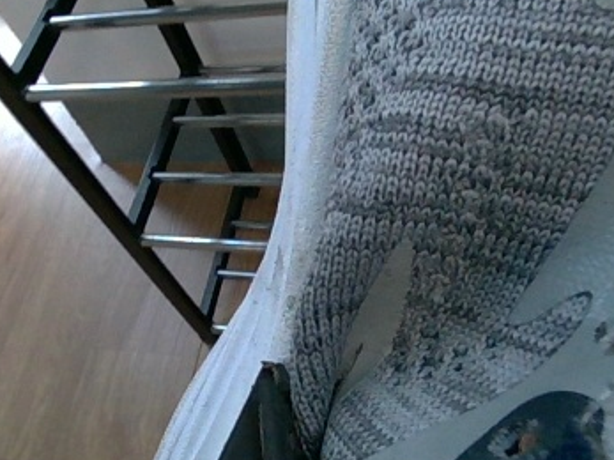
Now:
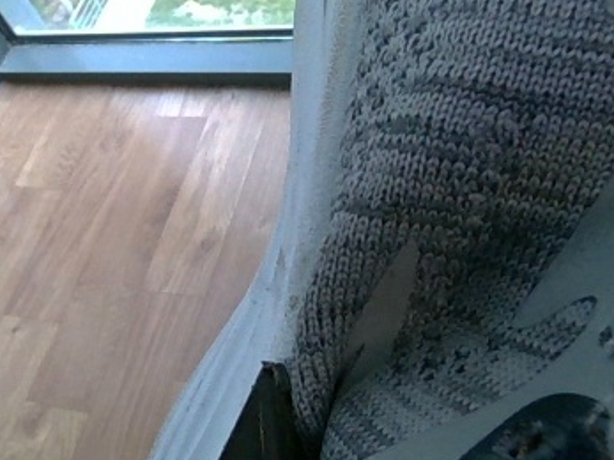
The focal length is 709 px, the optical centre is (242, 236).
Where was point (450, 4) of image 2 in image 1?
moved
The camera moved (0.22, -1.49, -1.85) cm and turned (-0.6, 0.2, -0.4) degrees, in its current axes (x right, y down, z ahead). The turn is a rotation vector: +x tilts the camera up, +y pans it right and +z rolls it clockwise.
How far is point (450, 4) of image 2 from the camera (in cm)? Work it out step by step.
Same point in image 1: it moved, so can't triangulate
Depth by eye: about 8.4 cm
